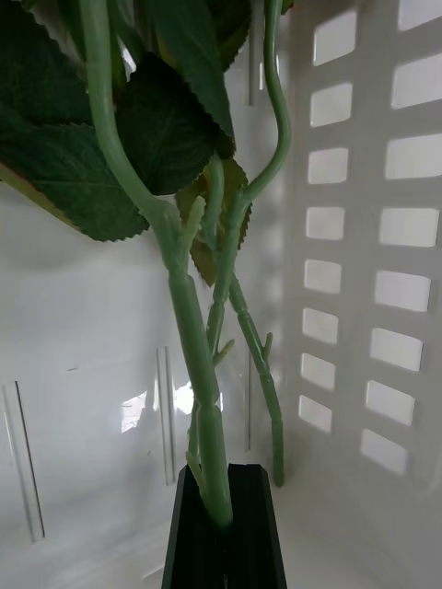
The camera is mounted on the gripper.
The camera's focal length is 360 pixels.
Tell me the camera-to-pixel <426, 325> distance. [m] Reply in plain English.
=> It's roughly 0.146 m from the lens.
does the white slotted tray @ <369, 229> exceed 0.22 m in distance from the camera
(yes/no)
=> No.
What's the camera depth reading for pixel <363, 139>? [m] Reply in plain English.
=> I'd estimate 0.154 m.
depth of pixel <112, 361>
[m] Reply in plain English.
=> It's about 0.160 m away.
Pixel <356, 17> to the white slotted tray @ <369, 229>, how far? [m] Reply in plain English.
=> Estimated: 0.087 m.
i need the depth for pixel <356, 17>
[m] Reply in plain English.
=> 0.147 m from the camera.
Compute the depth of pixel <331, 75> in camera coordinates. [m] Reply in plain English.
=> Roughly 0.160 m from the viewpoint.
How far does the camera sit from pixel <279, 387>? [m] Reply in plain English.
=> It's about 0.218 m away.
